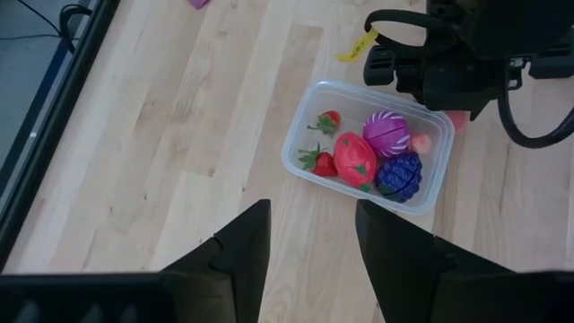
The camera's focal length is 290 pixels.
<question>Report the depth value at the tupperware near x=300, y=147. Answer in centimetres. Round it.</question>
<answer>Around 38 cm.</answer>
<question>How far away from the viewer does the spot at pixel x=108, y=154 sit? Answer in centimetres. Round it.</question>
<answer>Around 42 cm.</answer>
<question>Estimate how far from the lens the spot at pixel x=399, y=116 is. Answer in centimetres. Round it.</question>
<answer>Around 33 cm.</answer>
<question>how far is the spot at pixel x=50, y=19 from the tupperware near x=300, y=147 in real life
Answer in centimetres. Round it.</question>
<answer>Around 197 cm.</answer>
